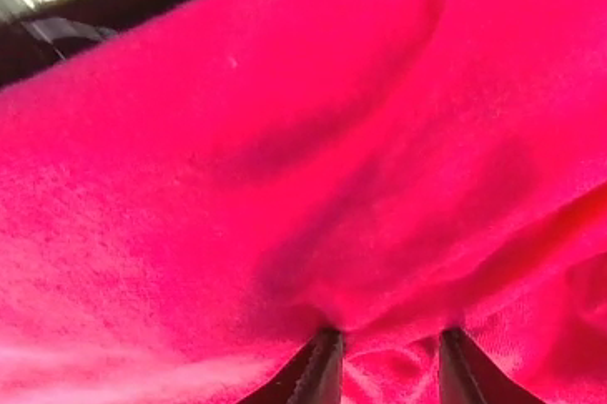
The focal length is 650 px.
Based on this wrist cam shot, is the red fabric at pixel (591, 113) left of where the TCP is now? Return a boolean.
false
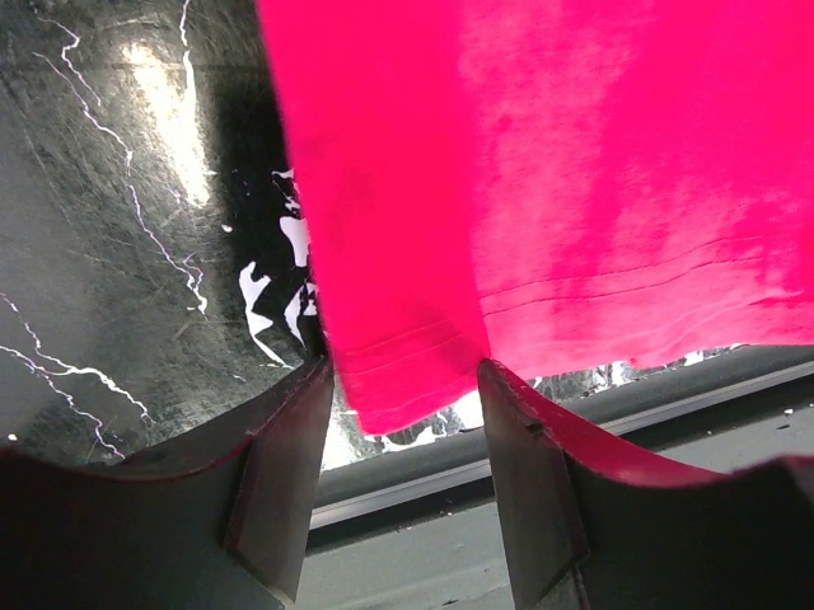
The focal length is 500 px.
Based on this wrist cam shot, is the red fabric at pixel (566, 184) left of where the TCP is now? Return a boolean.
false
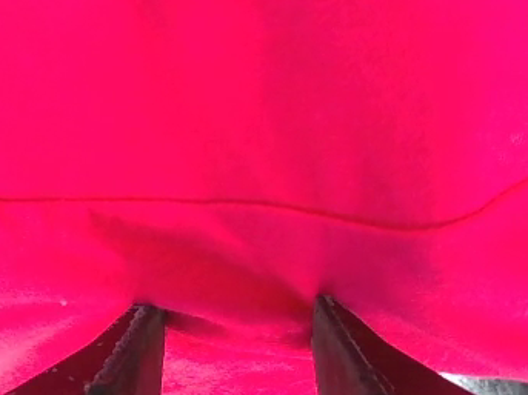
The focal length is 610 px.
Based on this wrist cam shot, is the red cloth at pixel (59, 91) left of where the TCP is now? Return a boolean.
true
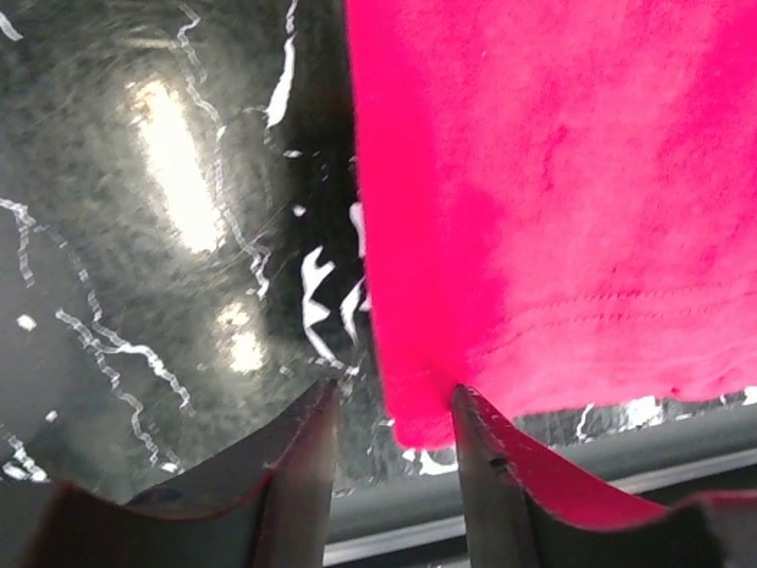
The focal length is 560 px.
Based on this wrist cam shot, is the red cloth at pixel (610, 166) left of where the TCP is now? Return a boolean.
false
